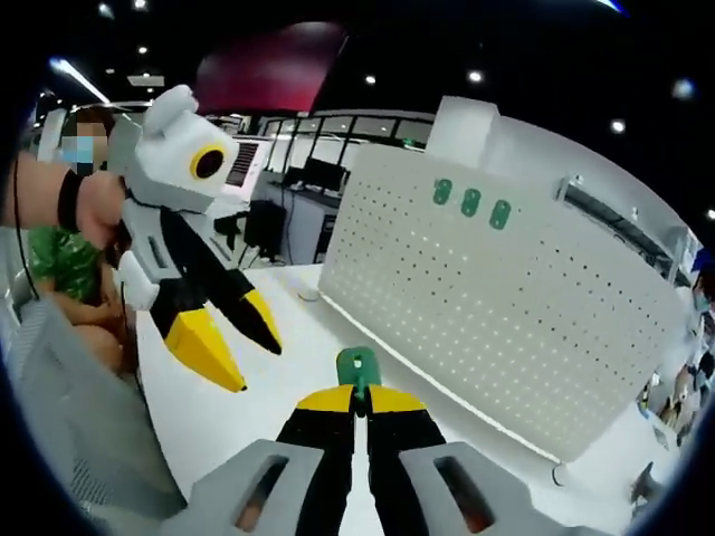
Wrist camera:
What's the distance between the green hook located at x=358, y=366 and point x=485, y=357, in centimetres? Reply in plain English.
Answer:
Estimated: 29.6 centimetres.
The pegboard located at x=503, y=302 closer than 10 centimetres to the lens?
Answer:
No
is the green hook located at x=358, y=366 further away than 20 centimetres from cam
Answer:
No
